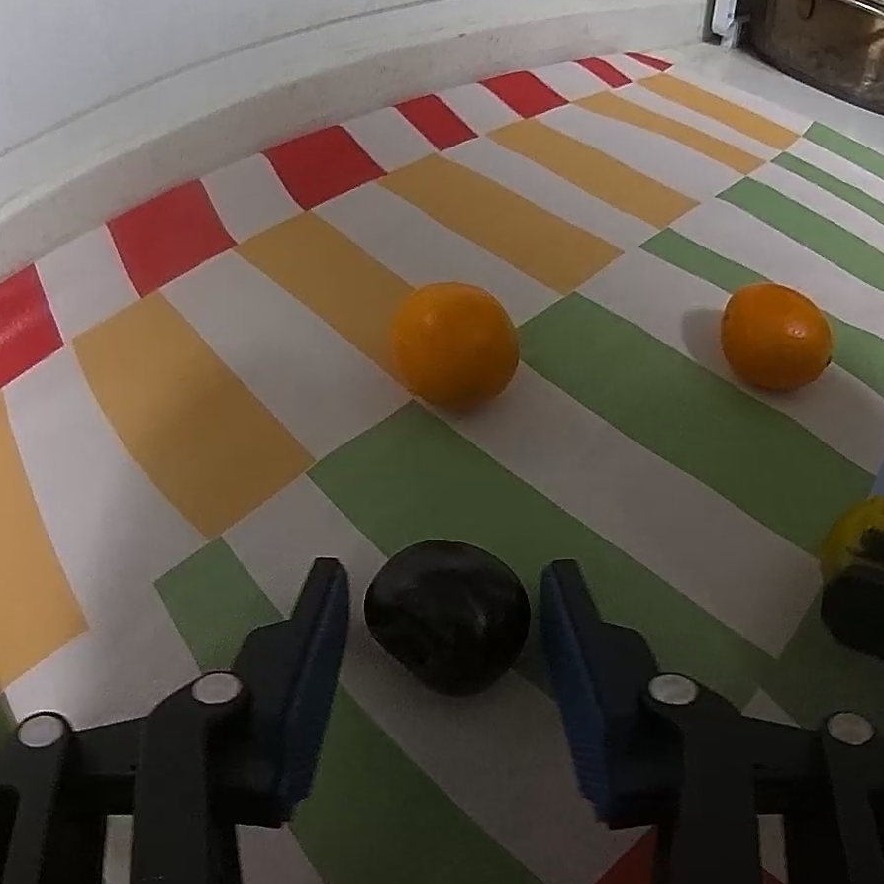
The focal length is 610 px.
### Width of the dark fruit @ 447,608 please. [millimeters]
30

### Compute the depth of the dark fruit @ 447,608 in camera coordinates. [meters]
0.103

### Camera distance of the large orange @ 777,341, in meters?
0.151

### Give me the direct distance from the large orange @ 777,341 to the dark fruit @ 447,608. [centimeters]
11.8

